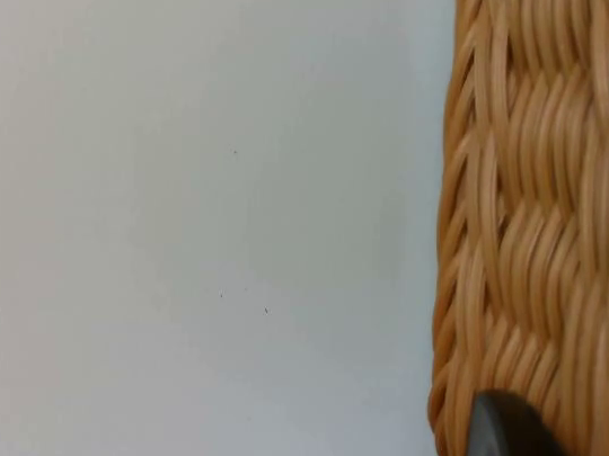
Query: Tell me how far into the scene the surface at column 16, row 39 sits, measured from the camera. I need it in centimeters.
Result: 26.7 centimeters.
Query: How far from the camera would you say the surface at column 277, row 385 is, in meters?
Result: 0.309 meters.
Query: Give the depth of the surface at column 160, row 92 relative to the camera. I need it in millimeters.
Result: 293 millimeters.
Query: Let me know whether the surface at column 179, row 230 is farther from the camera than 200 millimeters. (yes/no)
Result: Yes.
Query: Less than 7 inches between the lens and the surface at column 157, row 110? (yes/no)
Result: No.
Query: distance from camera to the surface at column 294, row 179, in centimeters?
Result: 32.0 centimeters.
